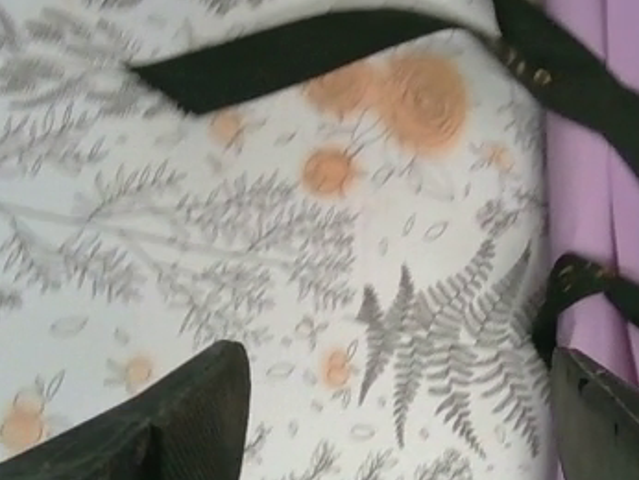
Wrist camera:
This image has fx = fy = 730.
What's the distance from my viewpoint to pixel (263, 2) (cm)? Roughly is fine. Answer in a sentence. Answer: Along the camera's viewing axis, pixel (263, 2) is 29 centimeters out.
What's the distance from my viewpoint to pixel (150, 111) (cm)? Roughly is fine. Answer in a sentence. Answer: Along the camera's viewing axis, pixel (150, 111) is 28 centimeters out.
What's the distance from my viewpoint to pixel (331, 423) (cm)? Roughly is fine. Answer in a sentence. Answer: Along the camera's viewing axis, pixel (331, 423) is 30 centimeters out.
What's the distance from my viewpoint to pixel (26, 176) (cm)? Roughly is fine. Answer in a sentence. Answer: Along the camera's viewing axis, pixel (26, 176) is 26 centimeters out.
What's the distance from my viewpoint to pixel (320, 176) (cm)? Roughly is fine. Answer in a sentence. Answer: Along the camera's viewing axis, pixel (320, 176) is 30 centimeters out.
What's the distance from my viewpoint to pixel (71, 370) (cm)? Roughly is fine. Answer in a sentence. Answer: Along the camera's viewing axis, pixel (71, 370) is 26 centimeters out.
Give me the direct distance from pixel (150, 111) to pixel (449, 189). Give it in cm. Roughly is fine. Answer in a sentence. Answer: From pixel (150, 111) to pixel (449, 189) it is 13 centimeters.
